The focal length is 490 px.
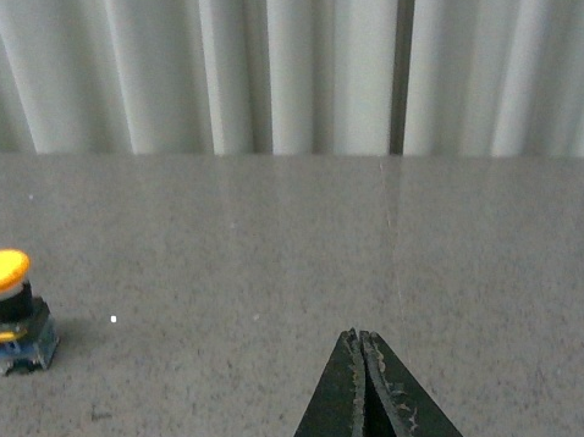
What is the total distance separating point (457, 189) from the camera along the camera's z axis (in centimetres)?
55.5

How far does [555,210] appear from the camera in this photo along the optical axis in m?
0.506

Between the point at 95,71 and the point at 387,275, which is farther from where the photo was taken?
the point at 95,71

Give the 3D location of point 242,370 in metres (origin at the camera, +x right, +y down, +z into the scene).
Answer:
(-0.033, 0.100, 0.318)

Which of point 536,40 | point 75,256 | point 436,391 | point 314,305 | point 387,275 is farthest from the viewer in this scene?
point 536,40

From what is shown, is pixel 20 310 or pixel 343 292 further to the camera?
pixel 343 292

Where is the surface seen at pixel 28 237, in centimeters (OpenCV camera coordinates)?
(-25.9, 1.9, 48.1)

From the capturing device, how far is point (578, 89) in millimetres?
627

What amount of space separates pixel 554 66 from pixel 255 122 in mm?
395

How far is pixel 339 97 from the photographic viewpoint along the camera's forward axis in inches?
25.75

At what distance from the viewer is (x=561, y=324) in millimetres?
349

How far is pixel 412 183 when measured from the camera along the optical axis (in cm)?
57.0

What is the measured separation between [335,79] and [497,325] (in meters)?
0.408

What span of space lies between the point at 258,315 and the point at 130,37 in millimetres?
428

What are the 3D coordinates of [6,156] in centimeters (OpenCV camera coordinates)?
(-39.0, -8.4, 67.3)

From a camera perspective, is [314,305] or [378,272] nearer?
[314,305]

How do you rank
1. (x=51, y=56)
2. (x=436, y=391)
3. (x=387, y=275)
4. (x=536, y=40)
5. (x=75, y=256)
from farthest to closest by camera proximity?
(x=51, y=56), (x=536, y=40), (x=75, y=256), (x=387, y=275), (x=436, y=391)

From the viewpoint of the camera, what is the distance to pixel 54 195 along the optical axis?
0.563 metres

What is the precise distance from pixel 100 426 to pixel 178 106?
0.495 m

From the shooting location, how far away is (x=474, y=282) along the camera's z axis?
0.397 m

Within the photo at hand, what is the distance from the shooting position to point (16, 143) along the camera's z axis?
2.459 ft

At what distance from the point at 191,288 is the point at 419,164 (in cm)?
35.5

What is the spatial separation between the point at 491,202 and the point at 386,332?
254 mm
